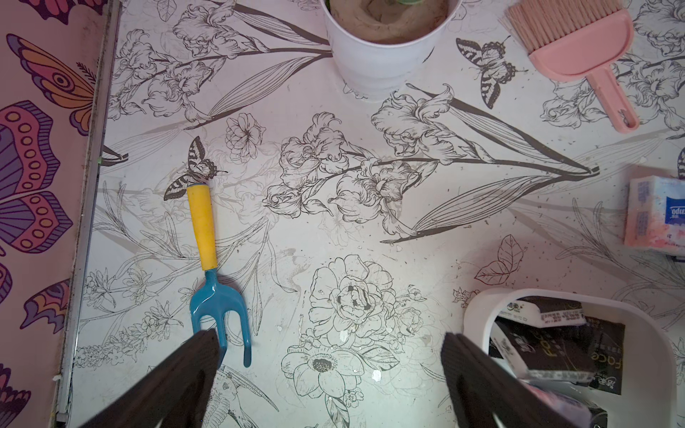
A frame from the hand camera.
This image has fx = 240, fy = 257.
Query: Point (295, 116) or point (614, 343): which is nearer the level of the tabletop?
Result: point (295, 116)
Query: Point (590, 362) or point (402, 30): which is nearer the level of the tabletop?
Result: point (590, 362)
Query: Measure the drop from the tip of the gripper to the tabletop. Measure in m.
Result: around 0.208 m
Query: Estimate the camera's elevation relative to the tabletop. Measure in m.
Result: around 0.307 m
